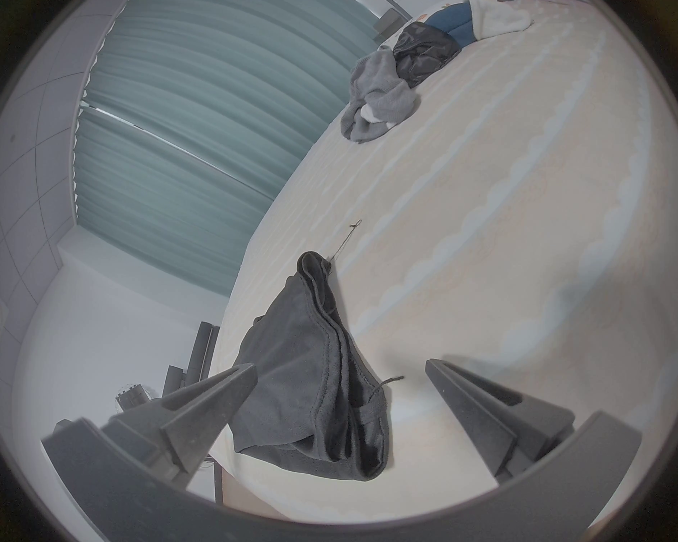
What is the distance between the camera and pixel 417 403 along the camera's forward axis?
9.1 cm

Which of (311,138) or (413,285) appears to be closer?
(413,285)

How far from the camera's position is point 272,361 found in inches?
8.59

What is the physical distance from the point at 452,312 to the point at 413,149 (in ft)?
0.657

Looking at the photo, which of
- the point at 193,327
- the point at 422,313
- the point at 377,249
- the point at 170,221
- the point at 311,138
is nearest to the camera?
the point at 422,313

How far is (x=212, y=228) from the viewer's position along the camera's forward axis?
1651 millimetres

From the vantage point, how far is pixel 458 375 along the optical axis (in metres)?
0.066

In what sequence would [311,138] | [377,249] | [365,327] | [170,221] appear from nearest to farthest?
[365,327], [377,249], [311,138], [170,221]

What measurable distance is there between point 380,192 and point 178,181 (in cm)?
193.9

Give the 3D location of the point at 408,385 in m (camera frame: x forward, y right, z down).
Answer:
(0.100, 0.043, 0.071)

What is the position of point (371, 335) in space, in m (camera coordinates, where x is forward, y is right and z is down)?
(0.140, 0.026, 0.050)

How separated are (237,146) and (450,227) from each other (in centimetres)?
165.7

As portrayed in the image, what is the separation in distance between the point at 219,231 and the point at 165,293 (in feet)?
3.845

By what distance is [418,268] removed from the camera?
13.4 cm

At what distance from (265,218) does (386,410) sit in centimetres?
122.7

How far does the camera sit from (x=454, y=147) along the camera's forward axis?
0.477 ft

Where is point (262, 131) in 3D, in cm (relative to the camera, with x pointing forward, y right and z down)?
(114.2, -56.8, -105.0)

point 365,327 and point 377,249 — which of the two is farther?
point 377,249

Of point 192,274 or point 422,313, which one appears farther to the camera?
point 192,274

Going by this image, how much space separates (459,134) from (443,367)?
0.211 meters

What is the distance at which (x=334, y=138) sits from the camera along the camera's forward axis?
23.73 inches

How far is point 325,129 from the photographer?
1.210 metres

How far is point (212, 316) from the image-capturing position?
2.113m
